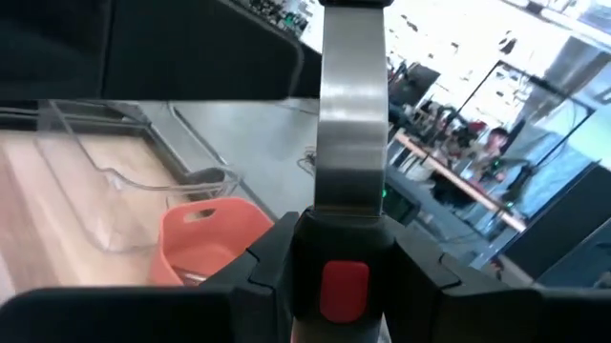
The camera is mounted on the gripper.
The estimated depth of point (x=458, y=207) from the camera is 10 feet.
Point (x=438, y=184) lies at roughly 10 feet from the camera.
The Euclidean distance from point (x=438, y=184) to point (x=405, y=22) measures 6 feet.
From the camera's viewpoint, the closer of point (x=517, y=235) and point (x=408, y=155) is point (x=517, y=235).
The camera depth at point (x=405, y=22) is 12 feet.
Along the camera's viewing axis, point (x=442, y=102) is 11 feet out.
The Euclidean distance from point (x=517, y=235) to point (x=442, y=102) measures 5 feet.
